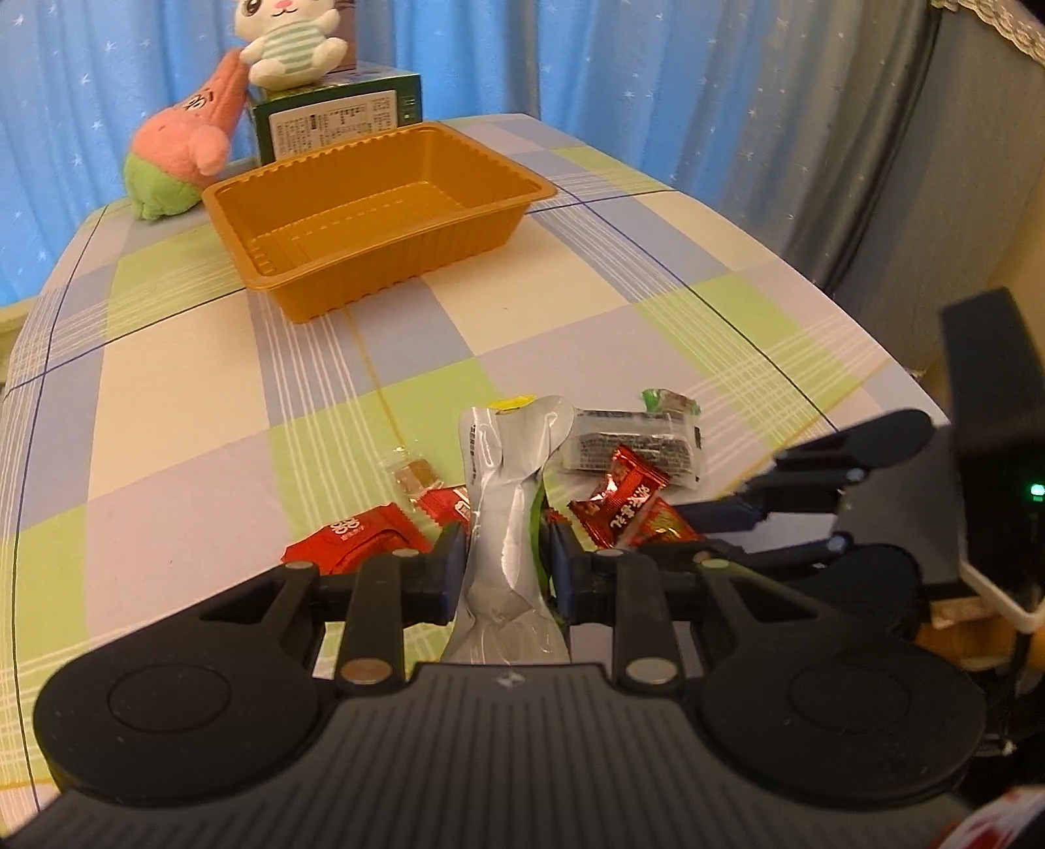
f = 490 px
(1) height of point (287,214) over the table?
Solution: 2.0 centimetres.
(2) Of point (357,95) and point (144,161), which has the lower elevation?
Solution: Point (144,161).
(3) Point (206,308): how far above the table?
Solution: 0.0 centimetres.
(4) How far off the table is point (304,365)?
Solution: 0.0 centimetres.
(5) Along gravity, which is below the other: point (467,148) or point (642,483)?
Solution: Point (642,483).
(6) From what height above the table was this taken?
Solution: 23.3 centimetres.
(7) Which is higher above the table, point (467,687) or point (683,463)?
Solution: Point (467,687).
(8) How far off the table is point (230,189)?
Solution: 6.6 centimetres.
